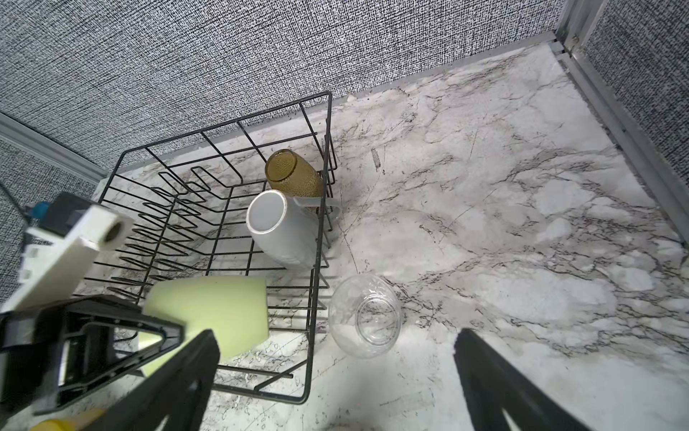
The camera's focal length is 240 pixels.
If this photo were flipped vertically, would the mug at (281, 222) appear on the left or right side of the gripper?
a) left
b) right
a)

Seen from the wrist camera, if a straight sideways move brings the gripper against the mug, which side of the mug, left or right, stays untouched?
a) right
b) left
b)

To tap the amber tumbler on the edge nearest to the gripper, which edge should the gripper aim for, left or right as seen by the camera?
a) left
b) right
b)

